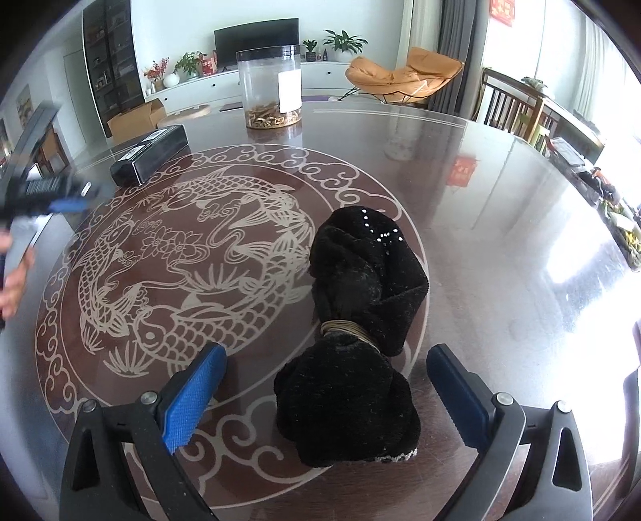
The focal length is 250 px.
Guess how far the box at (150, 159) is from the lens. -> Around 21.4 centimetres.
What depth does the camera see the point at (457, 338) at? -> Around 12.1 centimetres.
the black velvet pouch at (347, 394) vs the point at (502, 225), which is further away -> The point at (502, 225).
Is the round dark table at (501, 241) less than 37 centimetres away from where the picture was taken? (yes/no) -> Yes.
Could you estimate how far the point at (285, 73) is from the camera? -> Around 22.9 centimetres.
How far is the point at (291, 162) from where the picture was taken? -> Around 22.3 centimetres.
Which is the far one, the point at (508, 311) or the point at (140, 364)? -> The point at (508, 311).
